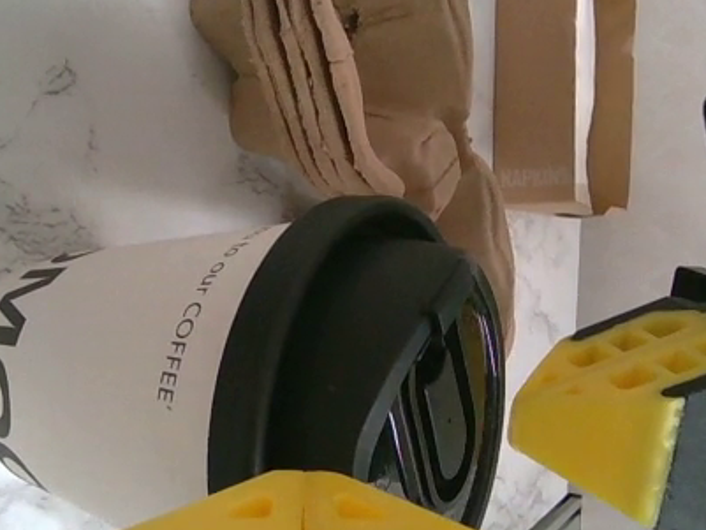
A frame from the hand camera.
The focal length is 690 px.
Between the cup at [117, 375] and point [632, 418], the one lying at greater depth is point [632, 418].
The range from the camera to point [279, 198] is 11.4 in.
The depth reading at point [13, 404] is 5.8 in.
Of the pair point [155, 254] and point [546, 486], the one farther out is point [546, 486].
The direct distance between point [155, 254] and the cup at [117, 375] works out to 1.3 in.
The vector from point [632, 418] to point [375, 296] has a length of 3.5 in.
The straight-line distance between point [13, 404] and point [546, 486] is 24.5 in.
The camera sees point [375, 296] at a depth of 4.5 in.
